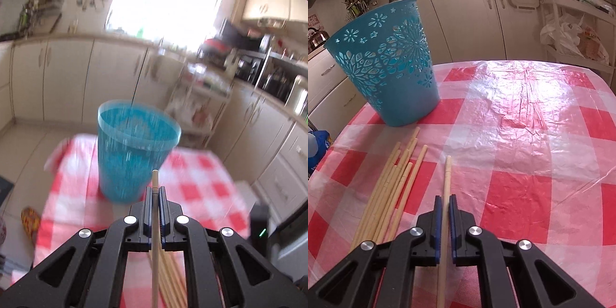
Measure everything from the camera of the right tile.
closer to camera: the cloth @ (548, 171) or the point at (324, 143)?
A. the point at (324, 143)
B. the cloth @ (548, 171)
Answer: B. the cloth @ (548, 171)
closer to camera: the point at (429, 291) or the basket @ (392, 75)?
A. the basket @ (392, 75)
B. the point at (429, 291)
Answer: B. the point at (429, 291)
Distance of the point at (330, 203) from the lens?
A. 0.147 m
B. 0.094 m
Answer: A. 0.147 m
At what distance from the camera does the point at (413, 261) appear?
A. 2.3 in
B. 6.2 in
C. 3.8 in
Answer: A. 2.3 in
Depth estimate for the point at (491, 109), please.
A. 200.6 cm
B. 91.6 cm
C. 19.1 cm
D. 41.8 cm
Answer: C. 19.1 cm
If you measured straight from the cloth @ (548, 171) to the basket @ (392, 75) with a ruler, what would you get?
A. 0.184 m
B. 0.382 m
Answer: A. 0.184 m
